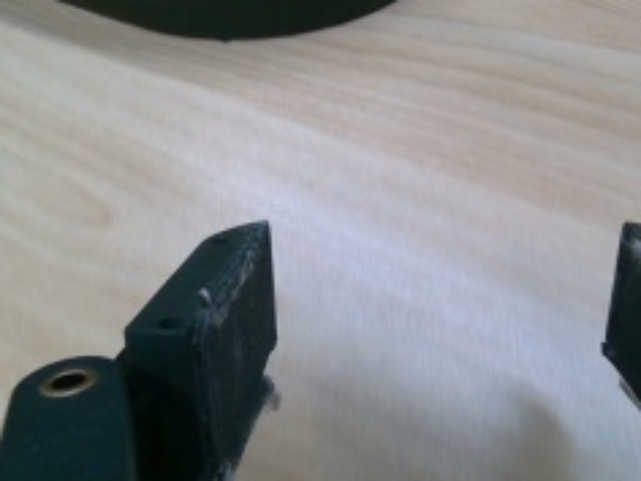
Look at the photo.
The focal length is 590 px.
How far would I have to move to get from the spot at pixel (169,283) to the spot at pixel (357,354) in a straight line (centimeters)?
Roughly 5 centimeters in a straight line.

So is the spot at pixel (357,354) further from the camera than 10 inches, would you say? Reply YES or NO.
NO.

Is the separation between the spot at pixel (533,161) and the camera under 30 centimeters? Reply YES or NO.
YES.

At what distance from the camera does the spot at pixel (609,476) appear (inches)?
Somewhere near 4 inches.

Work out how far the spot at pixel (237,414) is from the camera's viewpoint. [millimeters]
Somewhere near 82 millimeters.

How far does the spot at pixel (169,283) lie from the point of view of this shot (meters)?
Somewhere near 0.08 meters.

